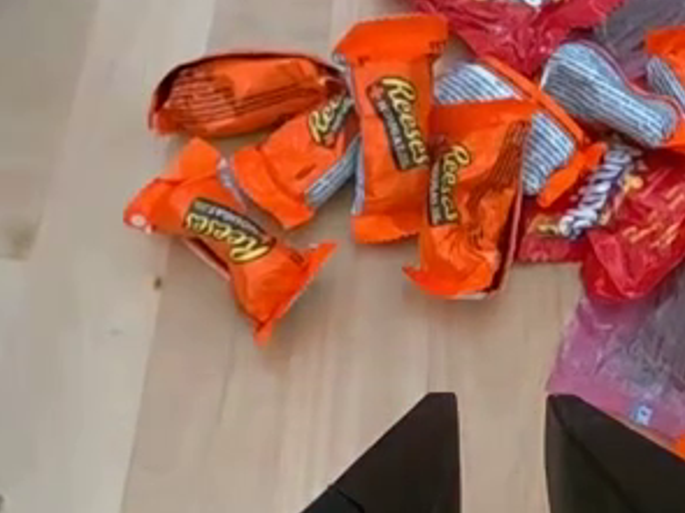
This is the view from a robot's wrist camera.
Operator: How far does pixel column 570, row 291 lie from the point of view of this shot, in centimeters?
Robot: around 26.4 centimeters
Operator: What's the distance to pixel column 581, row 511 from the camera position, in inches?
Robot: around 3.2 inches
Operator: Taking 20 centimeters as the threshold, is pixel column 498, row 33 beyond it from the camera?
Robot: yes
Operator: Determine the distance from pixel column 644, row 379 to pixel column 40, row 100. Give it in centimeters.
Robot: around 24.7 centimeters
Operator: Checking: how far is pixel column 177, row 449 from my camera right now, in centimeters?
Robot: around 24.7 centimeters
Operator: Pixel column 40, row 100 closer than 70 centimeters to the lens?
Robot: yes
